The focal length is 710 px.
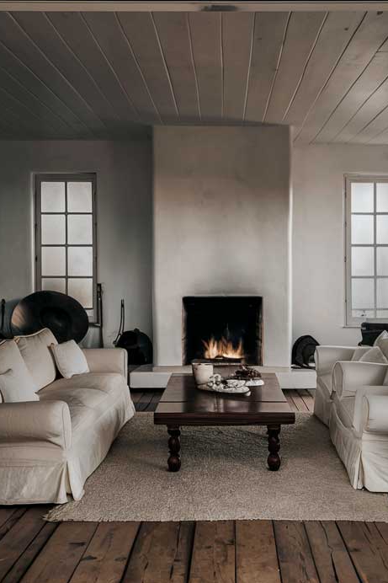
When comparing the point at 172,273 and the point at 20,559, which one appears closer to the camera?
the point at 20,559

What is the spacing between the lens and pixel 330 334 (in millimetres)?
8387

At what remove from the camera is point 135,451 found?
522 cm

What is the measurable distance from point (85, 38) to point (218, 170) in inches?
127

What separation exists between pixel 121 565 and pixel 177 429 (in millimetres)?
1421

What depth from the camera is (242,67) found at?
17.3ft

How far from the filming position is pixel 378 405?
414cm

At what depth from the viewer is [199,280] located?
25.3 ft

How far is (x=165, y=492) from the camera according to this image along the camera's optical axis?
14.1 feet

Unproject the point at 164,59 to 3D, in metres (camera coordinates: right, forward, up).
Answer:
(-0.21, 5.06, 1.67)

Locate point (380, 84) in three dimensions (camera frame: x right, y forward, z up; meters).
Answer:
(1.49, 5.54, 1.64)

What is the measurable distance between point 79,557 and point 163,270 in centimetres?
457

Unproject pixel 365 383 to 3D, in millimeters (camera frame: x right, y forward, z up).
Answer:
(1245, 5161, -666)

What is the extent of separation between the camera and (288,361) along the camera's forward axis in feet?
25.4

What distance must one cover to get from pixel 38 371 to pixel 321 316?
160 inches

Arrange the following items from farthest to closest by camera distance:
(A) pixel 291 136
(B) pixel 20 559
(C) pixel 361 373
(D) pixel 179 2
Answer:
(A) pixel 291 136
(C) pixel 361 373
(B) pixel 20 559
(D) pixel 179 2

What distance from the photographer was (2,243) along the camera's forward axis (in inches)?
330

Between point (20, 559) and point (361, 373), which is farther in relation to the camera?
point (361, 373)

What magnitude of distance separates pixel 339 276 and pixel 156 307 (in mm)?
2253

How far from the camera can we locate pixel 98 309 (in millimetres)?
8359

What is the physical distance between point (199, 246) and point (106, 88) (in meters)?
2.29

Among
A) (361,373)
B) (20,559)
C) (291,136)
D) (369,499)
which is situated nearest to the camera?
(20,559)

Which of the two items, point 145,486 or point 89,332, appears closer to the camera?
point 145,486
